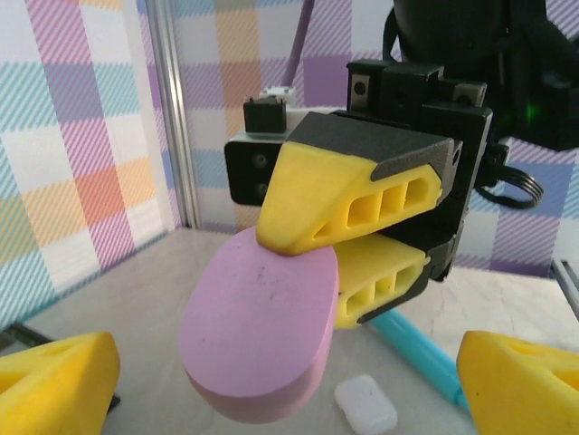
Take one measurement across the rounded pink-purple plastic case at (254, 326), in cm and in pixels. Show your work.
Real size ≈ 3.9 cm
Edge pixels: (186, 308), (329, 346)
Size in the image = √((329 - 186)² + (346 - 308)²) = 148 px
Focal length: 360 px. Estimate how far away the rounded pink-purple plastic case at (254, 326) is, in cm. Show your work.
Depth = focal length · real size / size in the image = 360 · 3.9 / 148 = 9.5 cm
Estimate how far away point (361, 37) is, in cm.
59.5
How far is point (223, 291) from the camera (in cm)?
9.7
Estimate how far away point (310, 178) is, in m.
0.108
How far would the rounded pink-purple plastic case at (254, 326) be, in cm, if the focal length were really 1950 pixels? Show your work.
Depth = focal length · real size / size in the image = 1950 · 3.9 / 148 = 51.4 cm
